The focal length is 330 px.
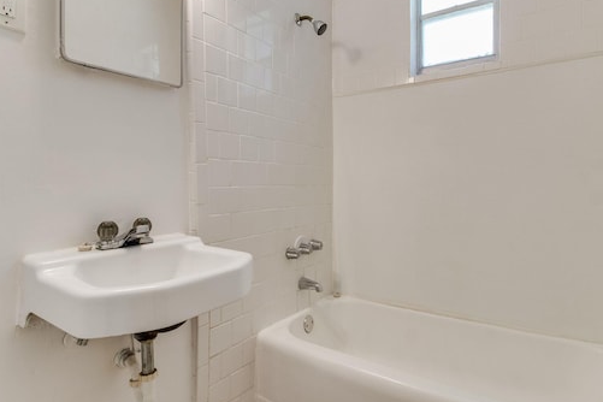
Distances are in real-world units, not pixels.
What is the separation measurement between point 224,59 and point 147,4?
34 centimetres

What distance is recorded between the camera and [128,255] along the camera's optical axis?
3.82 ft

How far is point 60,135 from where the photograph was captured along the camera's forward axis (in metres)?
1.07

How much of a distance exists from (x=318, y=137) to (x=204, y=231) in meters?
0.97

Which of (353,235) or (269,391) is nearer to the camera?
(269,391)

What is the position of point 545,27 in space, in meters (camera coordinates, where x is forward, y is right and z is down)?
(1.44, 1.19, -0.84)

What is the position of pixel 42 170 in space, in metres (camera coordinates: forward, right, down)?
(1.04, -0.75, -0.09)

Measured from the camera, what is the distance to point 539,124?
1.48m

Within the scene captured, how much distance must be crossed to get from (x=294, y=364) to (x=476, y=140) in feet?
4.64

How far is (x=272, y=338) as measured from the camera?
1608mm

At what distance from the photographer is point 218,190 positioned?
4.84ft

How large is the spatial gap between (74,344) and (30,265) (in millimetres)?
299

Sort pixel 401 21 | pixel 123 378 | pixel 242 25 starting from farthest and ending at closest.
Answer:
pixel 401 21, pixel 242 25, pixel 123 378

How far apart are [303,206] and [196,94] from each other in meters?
0.87

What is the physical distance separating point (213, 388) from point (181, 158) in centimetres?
97

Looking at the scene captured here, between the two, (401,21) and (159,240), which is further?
(401,21)

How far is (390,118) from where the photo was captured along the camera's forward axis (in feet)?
6.36

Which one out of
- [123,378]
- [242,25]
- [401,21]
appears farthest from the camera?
[401,21]

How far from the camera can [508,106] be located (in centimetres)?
155

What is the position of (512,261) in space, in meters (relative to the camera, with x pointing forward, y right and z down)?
(1.60, 1.08, 0.31)

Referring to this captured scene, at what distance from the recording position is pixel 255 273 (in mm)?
1662

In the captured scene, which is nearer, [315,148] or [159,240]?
[159,240]

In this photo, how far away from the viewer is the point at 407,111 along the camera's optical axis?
6.14 ft
